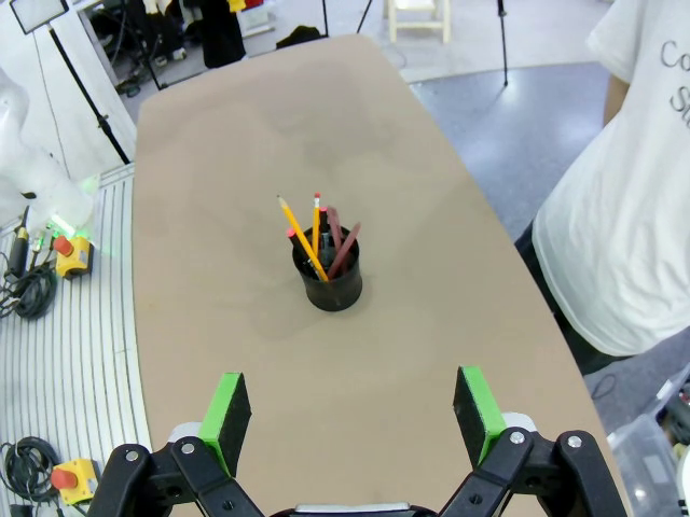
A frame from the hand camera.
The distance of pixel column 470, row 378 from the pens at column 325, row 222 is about 15.0 in.
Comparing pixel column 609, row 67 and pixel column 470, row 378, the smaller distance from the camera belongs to pixel column 470, row 378.
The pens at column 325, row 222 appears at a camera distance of 19.0 in.
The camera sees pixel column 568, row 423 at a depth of 17.2 in.
